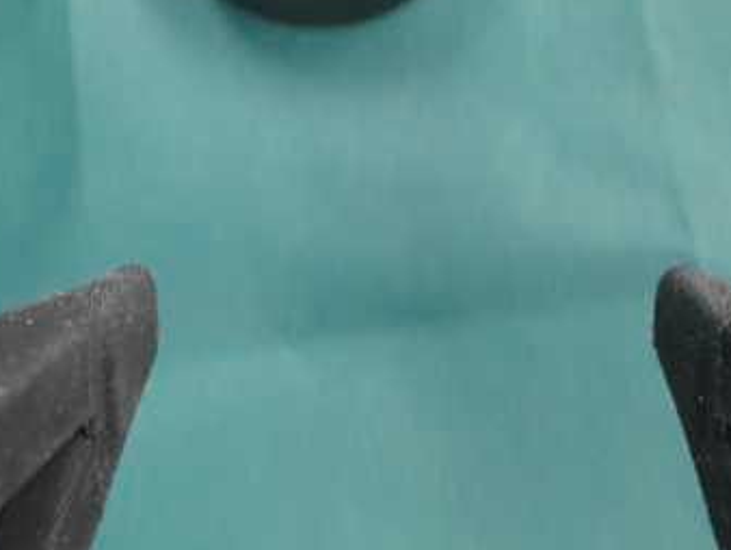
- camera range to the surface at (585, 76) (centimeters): 31.6
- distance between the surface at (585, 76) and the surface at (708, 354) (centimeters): 18.2
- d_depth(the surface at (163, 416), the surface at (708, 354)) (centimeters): 15.5
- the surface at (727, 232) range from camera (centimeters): 30.5
